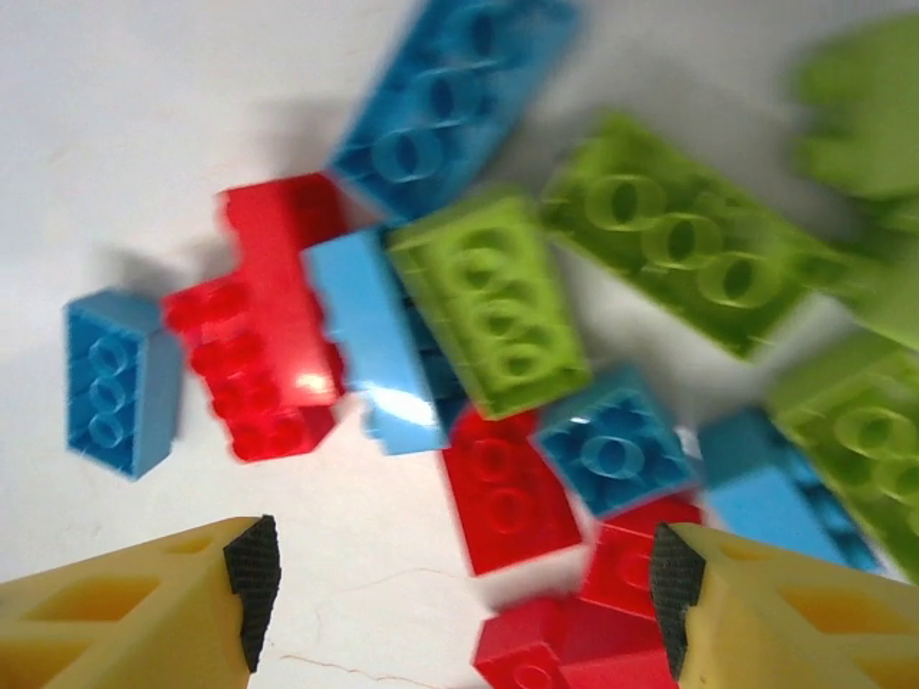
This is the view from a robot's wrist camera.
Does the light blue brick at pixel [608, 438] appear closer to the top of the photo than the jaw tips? yep
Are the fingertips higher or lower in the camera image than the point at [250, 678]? higher
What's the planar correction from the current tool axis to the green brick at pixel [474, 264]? 2mm right, 27mm up
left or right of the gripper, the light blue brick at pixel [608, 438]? right
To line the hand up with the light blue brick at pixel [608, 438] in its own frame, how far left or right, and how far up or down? 39mm right, 20mm down
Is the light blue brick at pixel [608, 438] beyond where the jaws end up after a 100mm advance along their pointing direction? nope
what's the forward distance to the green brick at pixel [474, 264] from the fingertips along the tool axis roughly 66mm
